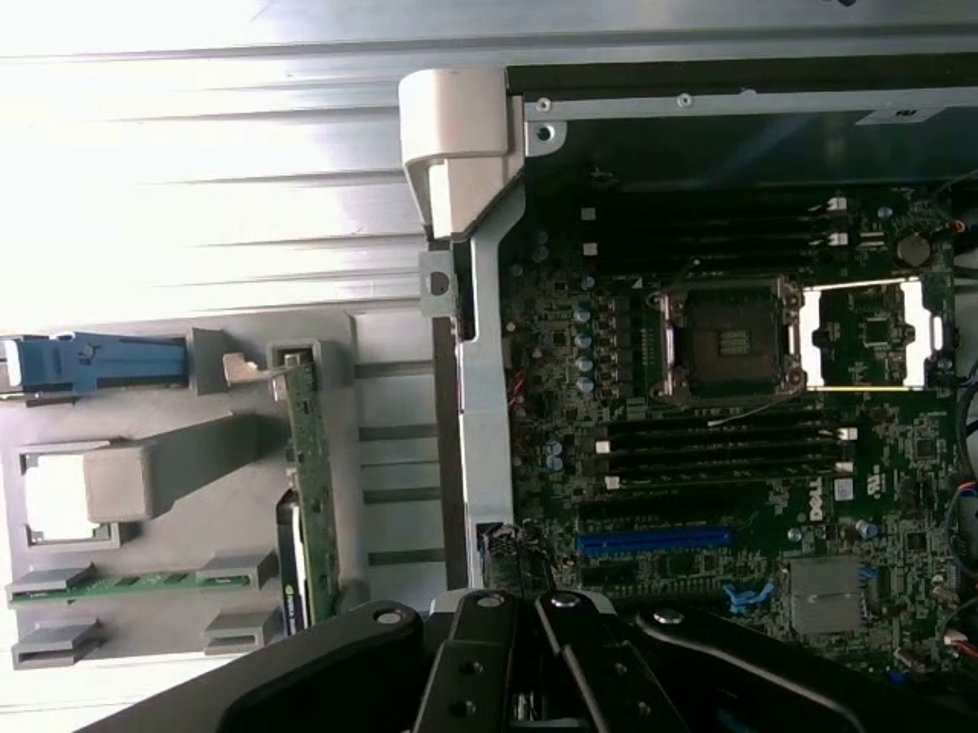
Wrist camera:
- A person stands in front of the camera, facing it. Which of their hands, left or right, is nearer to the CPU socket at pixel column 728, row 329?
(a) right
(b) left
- b
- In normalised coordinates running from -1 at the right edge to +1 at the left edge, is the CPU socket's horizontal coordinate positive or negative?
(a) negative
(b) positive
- a
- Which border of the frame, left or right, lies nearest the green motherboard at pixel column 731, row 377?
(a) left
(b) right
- b
